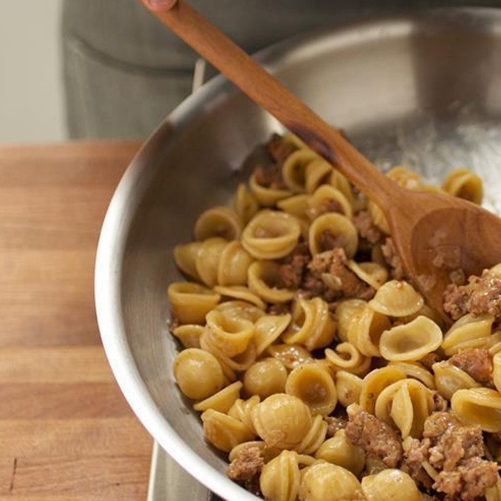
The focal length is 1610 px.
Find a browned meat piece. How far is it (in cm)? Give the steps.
Pixel: (451, 460)
Endpoints: (424, 421), (479, 496)
Size in pixels = sqrt((479 - 424)^2 + (496 - 421)^2) = 93 px
Physical size: about 3.6 cm
Distance = focal length * physical size / size in pixels = 1610 * 3.6 / 93 = 62.3 cm
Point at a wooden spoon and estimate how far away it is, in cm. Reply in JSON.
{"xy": [405, 211], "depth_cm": 69.3}
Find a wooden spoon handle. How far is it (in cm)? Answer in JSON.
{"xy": [257, 82], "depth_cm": 68.9}
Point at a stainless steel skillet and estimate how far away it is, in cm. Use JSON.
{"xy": [434, 132], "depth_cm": 77.7}
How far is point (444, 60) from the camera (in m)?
0.768
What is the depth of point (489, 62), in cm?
76.7
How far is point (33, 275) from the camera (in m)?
0.721
